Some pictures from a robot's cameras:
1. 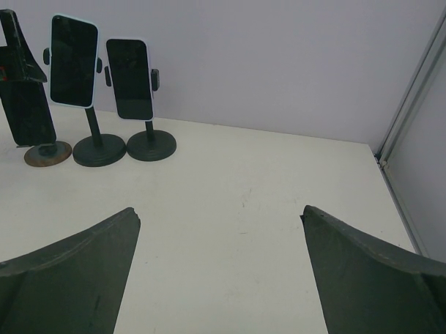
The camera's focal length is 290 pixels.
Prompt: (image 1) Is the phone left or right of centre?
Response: Left.

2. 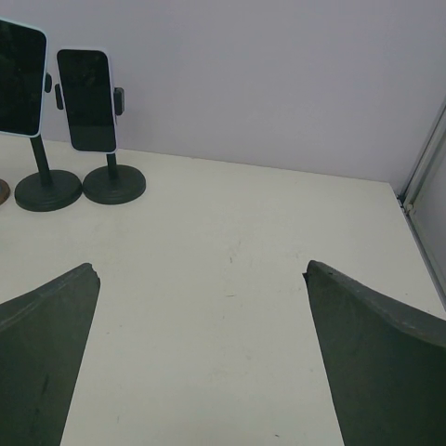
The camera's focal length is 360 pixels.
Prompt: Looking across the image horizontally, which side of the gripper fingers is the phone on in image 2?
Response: Left.

